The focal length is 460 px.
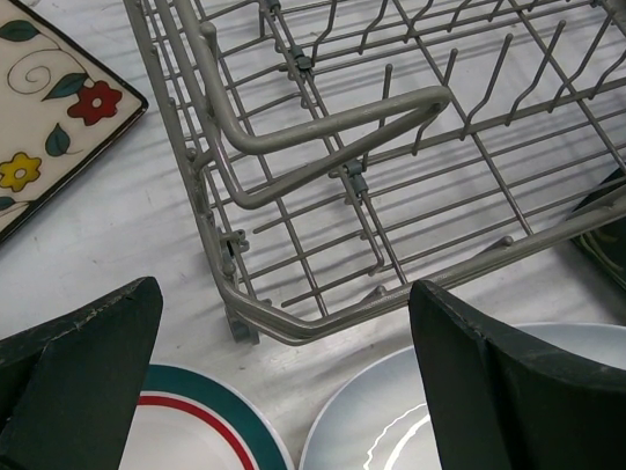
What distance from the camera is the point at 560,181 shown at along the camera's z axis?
40.0 centimetres

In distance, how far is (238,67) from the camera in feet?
1.295

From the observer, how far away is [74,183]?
1.150ft

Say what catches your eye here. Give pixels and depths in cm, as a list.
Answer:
- rack (338, 120): 11.5 cm

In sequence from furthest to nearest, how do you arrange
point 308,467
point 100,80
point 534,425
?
point 100,80
point 308,467
point 534,425

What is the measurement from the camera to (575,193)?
1.245 feet

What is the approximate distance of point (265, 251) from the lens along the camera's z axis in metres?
0.344

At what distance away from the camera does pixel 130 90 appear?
368mm

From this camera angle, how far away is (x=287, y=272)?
34.1cm

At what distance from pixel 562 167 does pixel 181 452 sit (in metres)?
0.373

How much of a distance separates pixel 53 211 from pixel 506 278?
35.7 cm

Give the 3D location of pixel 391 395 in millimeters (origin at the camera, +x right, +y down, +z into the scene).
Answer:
(52, 107, 303)

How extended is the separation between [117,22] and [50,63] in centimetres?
7.6

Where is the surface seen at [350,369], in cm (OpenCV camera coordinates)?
(2.6, 9.7, 32.5)

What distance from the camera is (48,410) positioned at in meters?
0.084

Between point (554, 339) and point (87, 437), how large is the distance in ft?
1.025

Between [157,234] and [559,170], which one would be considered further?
[559,170]

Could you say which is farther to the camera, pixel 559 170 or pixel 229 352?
pixel 559 170
